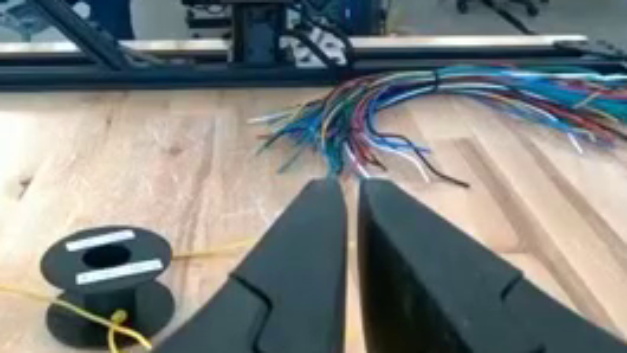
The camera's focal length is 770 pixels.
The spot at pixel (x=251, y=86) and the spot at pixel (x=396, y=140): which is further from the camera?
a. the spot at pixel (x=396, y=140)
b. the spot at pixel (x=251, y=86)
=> b
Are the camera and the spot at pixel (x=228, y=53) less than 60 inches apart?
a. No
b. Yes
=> b
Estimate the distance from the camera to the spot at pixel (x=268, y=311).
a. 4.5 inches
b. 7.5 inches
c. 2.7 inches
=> c
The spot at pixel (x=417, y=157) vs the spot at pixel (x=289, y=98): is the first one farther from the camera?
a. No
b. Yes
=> a
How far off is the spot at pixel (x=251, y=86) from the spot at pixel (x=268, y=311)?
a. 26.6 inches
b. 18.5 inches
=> a
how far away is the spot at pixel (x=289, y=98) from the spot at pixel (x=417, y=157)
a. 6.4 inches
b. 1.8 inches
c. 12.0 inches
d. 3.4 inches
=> a
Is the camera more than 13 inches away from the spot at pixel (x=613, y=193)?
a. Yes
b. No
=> a
